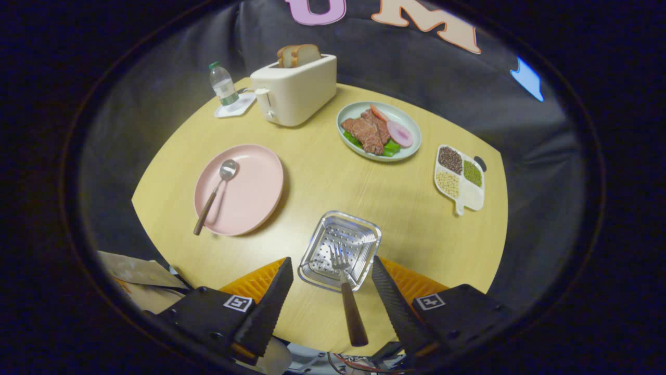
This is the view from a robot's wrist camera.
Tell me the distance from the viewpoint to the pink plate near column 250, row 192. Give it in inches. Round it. Its depth is about 12 in.
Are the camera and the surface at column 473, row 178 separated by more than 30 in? No
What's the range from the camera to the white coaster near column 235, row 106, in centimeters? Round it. I'd say 40 cm.
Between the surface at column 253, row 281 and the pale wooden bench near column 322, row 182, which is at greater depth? My answer is the pale wooden bench near column 322, row 182.
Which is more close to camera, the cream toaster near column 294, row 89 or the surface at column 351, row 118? The cream toaster near column 294, row 89 sits closer.
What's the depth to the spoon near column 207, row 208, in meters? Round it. The spoon near column 207, row 208 sits about 0.25 m away.
